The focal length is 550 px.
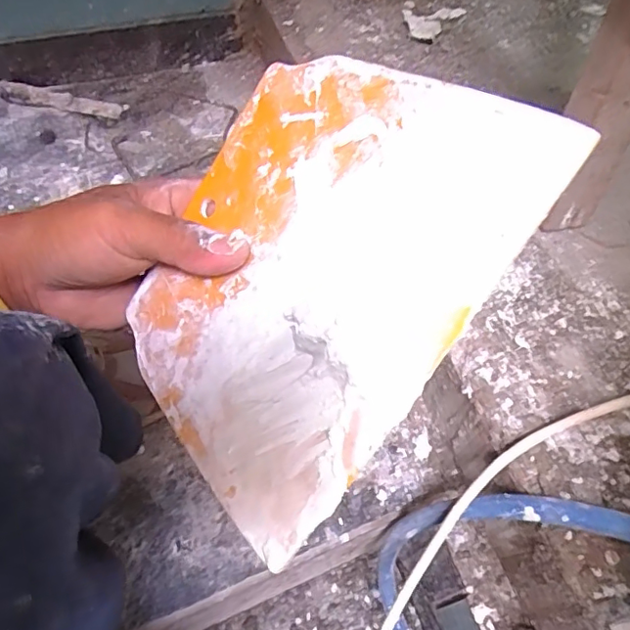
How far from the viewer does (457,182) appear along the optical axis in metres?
0.215

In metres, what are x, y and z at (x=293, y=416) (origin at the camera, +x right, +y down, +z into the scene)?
(-0.009, 0.044, 0.240)

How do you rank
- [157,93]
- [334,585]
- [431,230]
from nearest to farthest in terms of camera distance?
[431,230]
[334,585]
[157,93]

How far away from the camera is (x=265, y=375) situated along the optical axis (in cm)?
25.0

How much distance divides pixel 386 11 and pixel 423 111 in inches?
28.43

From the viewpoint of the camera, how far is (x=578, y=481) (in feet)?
1.456

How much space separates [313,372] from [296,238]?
0.199 feet

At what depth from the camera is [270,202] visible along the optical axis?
0.256 meters

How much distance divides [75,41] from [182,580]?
2.622 feet

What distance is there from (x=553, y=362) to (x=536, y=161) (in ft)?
1.167

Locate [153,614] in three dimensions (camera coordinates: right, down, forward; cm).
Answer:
(-14.8, 27.3, 51.3)

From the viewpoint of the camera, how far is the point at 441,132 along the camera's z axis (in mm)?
219

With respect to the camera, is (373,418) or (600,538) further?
(600,538)

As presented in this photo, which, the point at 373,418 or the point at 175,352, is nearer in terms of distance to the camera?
the point at 373,418

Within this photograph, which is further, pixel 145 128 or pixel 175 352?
pixel 145 128

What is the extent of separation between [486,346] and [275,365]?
314 mm

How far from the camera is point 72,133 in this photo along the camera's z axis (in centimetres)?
84.3

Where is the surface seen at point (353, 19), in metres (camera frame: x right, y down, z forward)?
(0.058, -0.441, 0.797)

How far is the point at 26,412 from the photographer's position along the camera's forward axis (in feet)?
0.556

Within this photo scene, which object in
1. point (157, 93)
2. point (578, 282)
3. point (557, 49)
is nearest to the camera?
point (578, 282)

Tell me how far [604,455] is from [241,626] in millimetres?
480

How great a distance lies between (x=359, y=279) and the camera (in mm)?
229

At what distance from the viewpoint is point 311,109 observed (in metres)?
0.248
